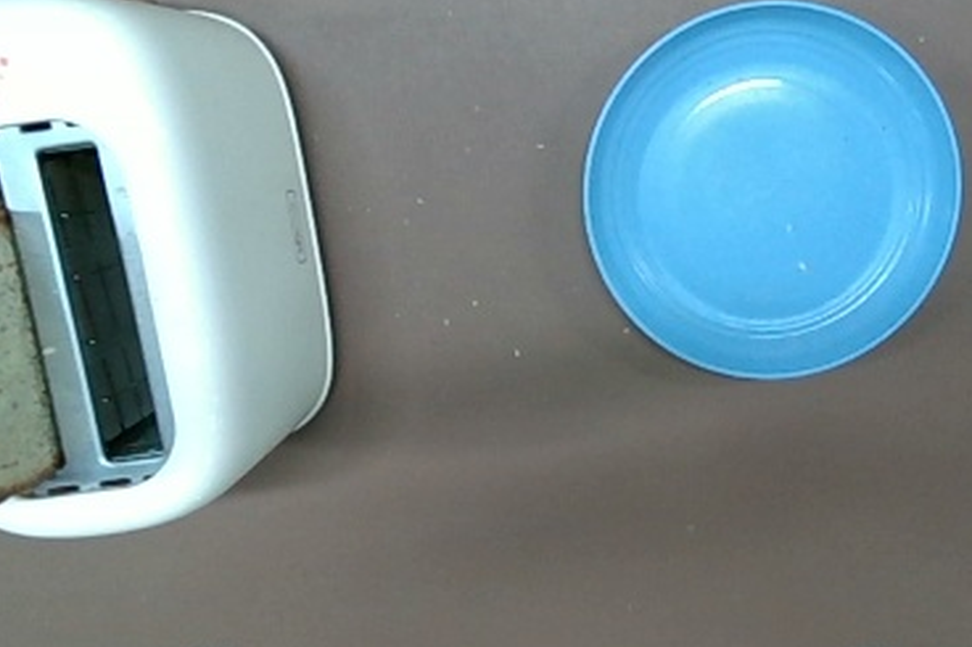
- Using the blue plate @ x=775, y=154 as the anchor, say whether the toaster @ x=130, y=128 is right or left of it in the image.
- Left.
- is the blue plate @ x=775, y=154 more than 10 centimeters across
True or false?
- True.
